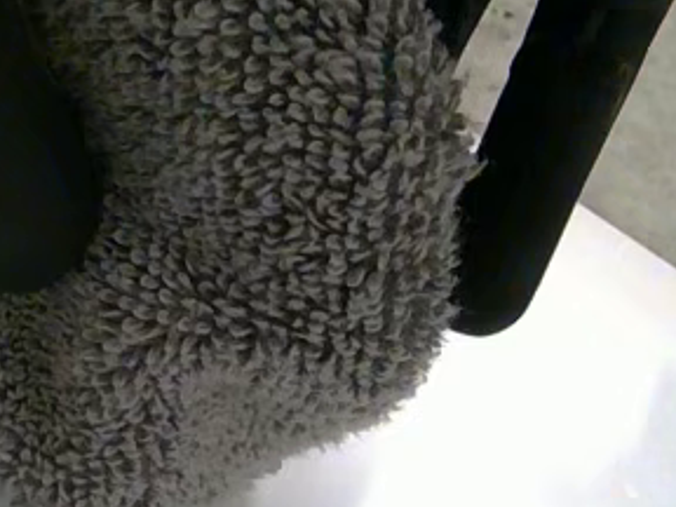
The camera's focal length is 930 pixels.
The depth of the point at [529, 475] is 304 mm.
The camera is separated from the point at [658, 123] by 654 mm.
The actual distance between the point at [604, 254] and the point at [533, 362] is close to 234 mm.
